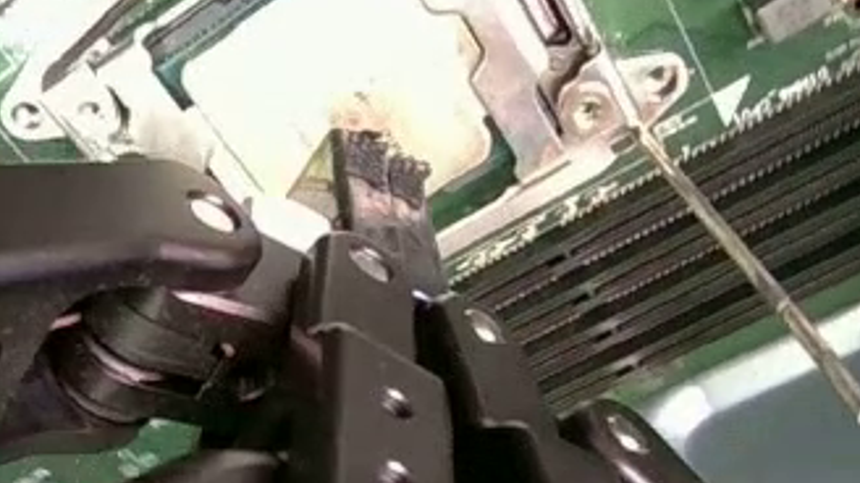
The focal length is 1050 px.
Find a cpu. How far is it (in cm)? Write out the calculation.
Position in the image: (313, 56)
Endpoints: (249, 172), (462, 23)
Size in the image = √((462 − 249)² + (172 − 23)²) = 260 px
True size ≈ 4.3 cm
Distance = focal length × true size ÷ size in the image = 1050 × 4.3 ÷ 260 = 17.4 cm
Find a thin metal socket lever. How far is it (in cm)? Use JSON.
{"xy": [759, 269], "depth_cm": 14.9}
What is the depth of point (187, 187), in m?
0.121
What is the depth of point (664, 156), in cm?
17.1
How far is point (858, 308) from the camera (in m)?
0.207
